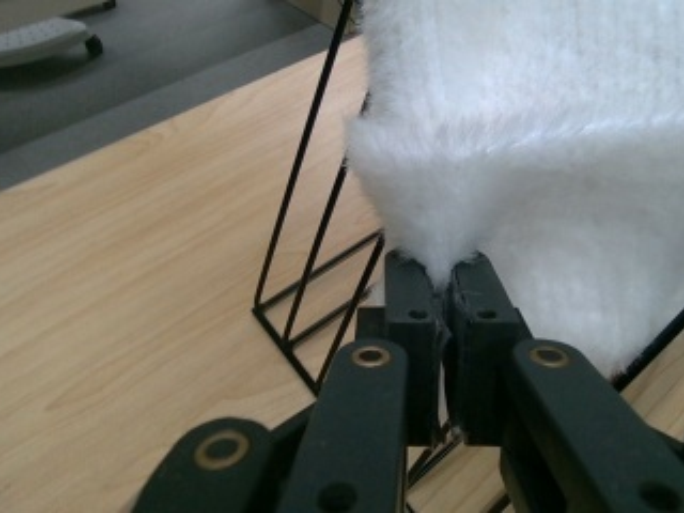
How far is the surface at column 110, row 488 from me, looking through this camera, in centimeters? 22.2
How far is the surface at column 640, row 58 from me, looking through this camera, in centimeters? 8.6
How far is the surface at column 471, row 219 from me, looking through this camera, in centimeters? 9.3
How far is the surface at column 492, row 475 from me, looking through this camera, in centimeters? 20.7
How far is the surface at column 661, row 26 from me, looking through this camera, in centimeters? 8.5
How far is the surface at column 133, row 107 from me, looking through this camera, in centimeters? 139.3
